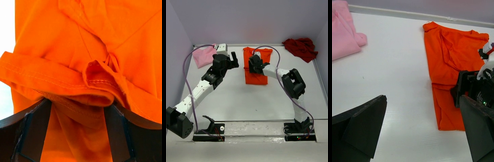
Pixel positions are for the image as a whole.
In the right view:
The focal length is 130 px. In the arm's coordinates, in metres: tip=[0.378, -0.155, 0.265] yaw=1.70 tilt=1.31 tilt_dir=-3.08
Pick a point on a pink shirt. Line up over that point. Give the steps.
Pink shirt: pixel (336, 33)
Where the gripper would land: (406, 122)
Offset right in the picture ~ -0.221 m
Offset up in the picture ~ 0.241 m
Picture right, in the arm's axes = (cos(yaw), sin(yaw)) = (cos(1.70), sin(1.70)) = (-0.129, 0.992)
Picture up, in the arm's axes = (-sin(yaw), cos(yaw)) = (-0.992, -0.129)
Move = offset right * picture right + offset up * picture up = -0.221 * (-0.129, 0.992) + 0.241 * (-0.992, -0.129) = (-0.211, -0.250) m
Target = tip + move = (0.378, -0.155) + (-0.211, -0.250) = (0.167, -0.405) m
Length of the move = sqrt((-0.211)**2 + (-0.250)**2) = 0.327 m
Lined up already (within 0.02 m)? 0.327 >= 0.02, so no
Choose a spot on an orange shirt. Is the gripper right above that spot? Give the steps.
Orange shirt: pixel (446, 111)
Where the gripper would land: (406, 122)
Offset right in the picture ~ 0.113 m
Offset up in the picture ~ 0.032 m
Picture right, in the arm's axes = (cos(yaw), sin(yaw)) = (cos(1.70), sin(1.70)) = (-0.129, 0.992)
Picture up, in the arm's axes = (-sin(yaw), cos(yaw)) = (-0.992, -0.129)
Move = offset right * picture right + offset up * picture up = 0.113 * (-0.129, 0.992) + 0.032 * (-0.992, -0.129) = (-0.046, 0.108) m
Target = tip + move = (0.378, -0.155) + (-0.046, 0.108) = (0.332, -0.047) m
Length of the move = sqrt((-0.046)**2 + 0.108**2) = 0.117 m
Lined up (within 0.02 m)? 0.117 >= 0.02, so no
